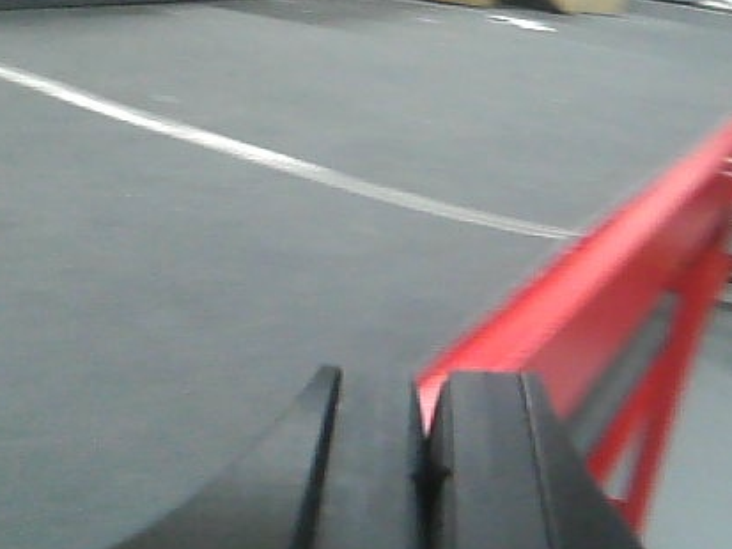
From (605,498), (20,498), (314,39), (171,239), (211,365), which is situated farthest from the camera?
(314,39)

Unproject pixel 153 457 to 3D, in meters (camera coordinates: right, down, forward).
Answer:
(-0.082, 0.071, 0.348)

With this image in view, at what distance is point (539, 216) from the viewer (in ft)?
2.10

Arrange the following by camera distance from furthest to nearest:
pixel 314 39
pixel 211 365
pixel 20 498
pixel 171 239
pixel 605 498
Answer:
pixel 314 39 → pixel 171 239 → pixel 211 365 → pixel 20 498 → pixel 605 498

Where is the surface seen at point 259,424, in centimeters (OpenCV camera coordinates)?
(-4.4, 6.3, 37.3)

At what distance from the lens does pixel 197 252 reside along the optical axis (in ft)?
1.74

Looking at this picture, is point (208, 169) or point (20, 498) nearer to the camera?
point (20, 498)

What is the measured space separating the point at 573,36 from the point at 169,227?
4.054 feet

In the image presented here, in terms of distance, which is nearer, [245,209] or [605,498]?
[605,498]

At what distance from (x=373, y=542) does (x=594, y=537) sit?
22 millimetres

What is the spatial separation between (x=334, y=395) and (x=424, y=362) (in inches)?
12.51

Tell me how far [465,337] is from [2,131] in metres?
0.45

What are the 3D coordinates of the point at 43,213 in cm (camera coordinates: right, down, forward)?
(-20.2, -3.9, 56.3)

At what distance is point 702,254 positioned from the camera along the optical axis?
0.95 meters

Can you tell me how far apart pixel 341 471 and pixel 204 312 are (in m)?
0.37

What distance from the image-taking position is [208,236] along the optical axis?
0.56 m

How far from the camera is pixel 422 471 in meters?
0.10

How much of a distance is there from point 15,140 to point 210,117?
0.592ft

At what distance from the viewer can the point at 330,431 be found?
0.348ft

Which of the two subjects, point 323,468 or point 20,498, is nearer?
point 323,468

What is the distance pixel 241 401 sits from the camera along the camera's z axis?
388 millimetres

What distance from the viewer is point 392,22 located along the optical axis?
1551 millimetres

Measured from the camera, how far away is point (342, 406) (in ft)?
0.37
